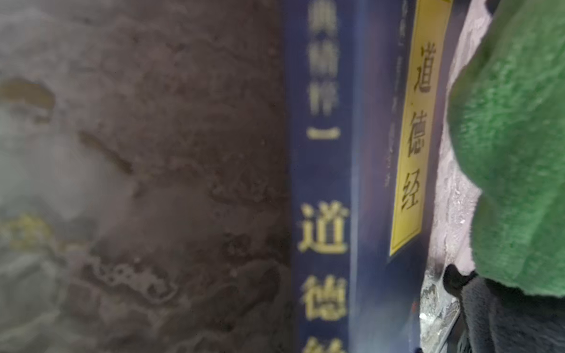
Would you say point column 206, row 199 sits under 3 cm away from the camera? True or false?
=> False.
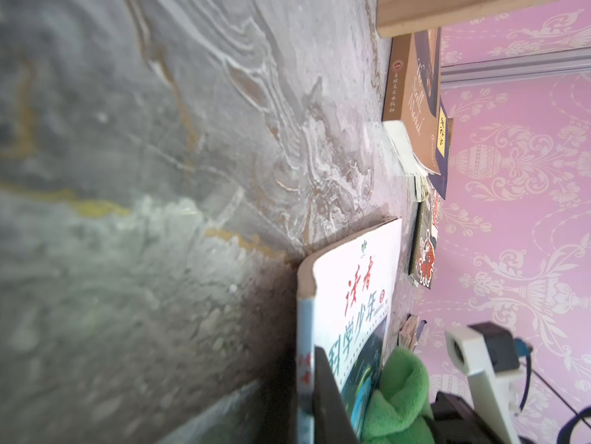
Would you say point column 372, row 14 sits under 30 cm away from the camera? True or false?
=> True.
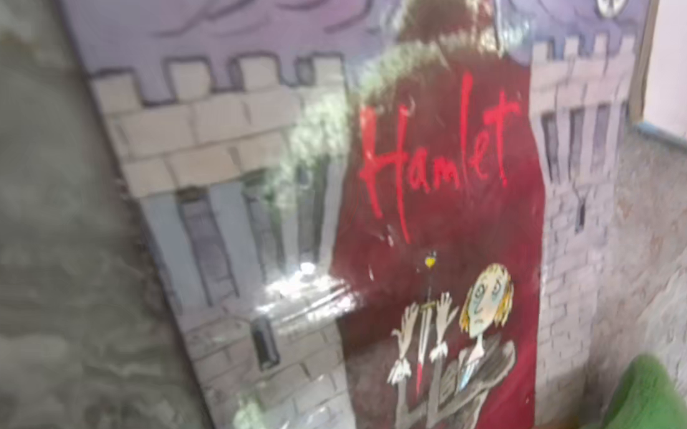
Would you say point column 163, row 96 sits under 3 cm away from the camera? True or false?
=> False.
